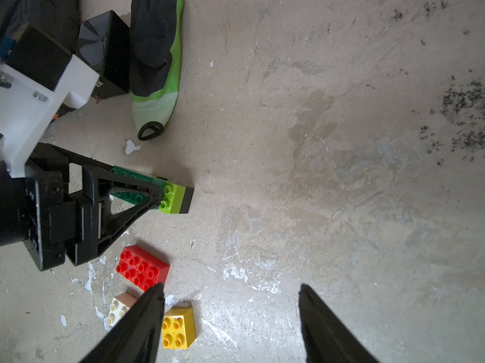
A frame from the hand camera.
the square yellow brick at <178, 335> depth from viewpoint - 22 cm
fingertip plane to the small black box at <104, 33> - 29 cm
side offset the square yellow brick at <178, 335> - Left 5 cm
the small black box at <104, 33> left-right relation to gripper - Left
